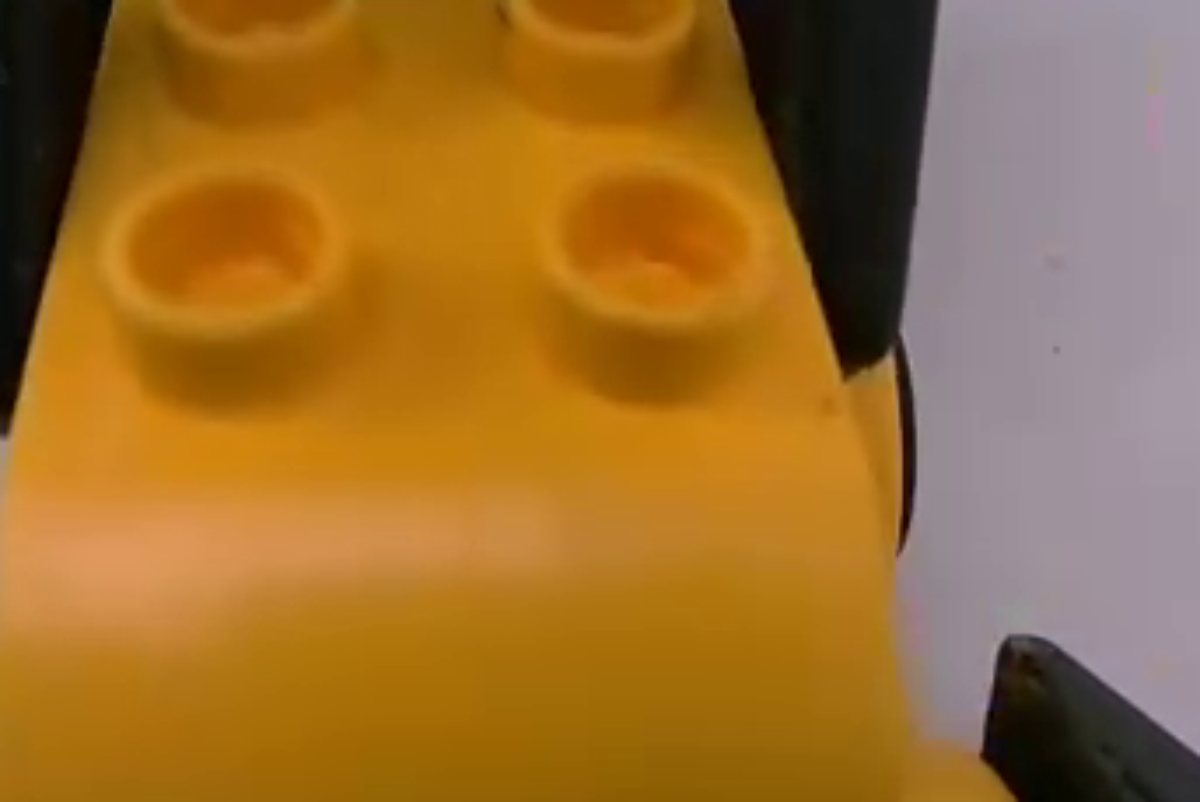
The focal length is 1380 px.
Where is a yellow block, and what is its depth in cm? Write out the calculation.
Position in the image: (442, 695)
Edge pixels: (5, 493), (879, 493)
Apparent size = 879 - 5 = 874 px
Physical size ≈ 3.2 cm
Depth = focal length × physical size / apparent size = 1380 × 3.2 / 874 = 5.1 cm
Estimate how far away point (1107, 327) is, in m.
0.139
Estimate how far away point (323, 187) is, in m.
0.059
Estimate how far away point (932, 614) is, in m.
0.117
